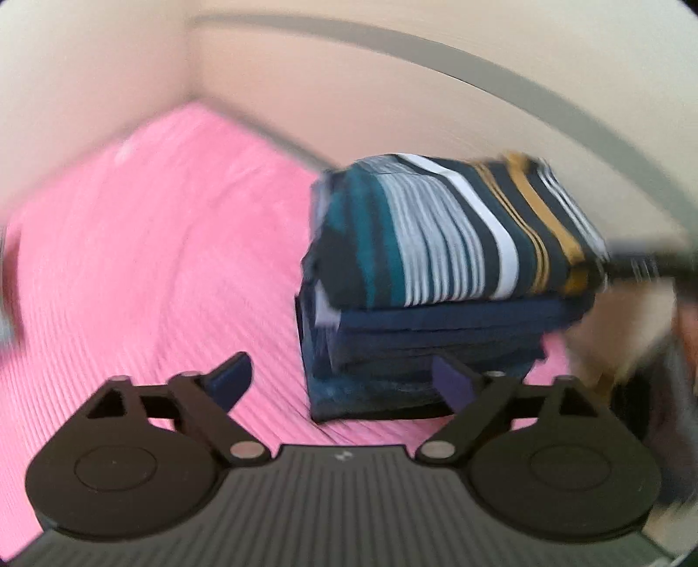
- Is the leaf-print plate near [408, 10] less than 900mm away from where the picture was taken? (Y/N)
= Not in view
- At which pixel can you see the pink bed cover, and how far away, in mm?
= [152, 271], 543mm
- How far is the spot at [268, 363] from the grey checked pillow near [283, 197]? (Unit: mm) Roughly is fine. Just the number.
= No grey checked pillow visible
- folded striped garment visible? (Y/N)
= Y
